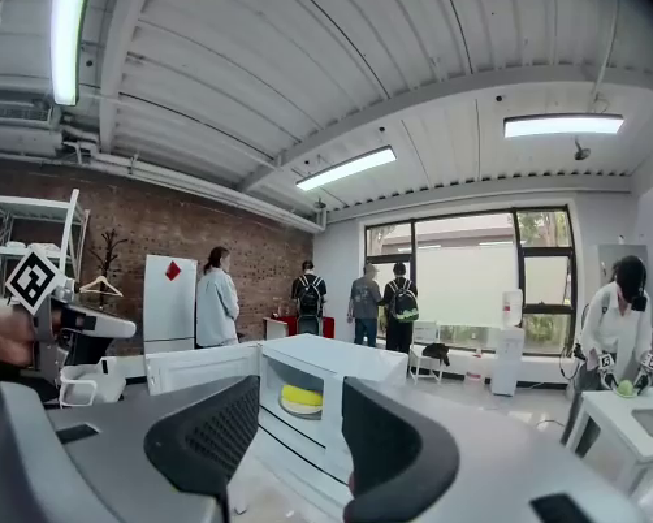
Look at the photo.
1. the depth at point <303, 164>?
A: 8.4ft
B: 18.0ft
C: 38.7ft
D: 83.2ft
A
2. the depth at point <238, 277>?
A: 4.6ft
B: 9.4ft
B
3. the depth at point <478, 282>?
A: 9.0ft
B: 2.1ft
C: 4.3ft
A
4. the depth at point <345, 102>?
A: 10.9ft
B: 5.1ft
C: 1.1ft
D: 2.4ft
B
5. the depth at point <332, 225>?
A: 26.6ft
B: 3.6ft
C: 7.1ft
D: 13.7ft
D
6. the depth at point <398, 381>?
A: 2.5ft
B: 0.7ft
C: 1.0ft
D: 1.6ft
D
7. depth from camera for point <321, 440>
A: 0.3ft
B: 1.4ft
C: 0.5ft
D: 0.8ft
B
